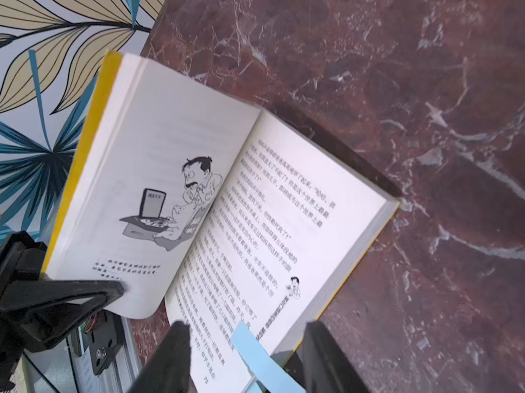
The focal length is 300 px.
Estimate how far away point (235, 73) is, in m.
0.335
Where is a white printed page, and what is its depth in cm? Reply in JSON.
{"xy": [177, 143], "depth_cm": 20.7}
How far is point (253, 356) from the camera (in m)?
0.221
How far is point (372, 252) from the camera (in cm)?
19.6
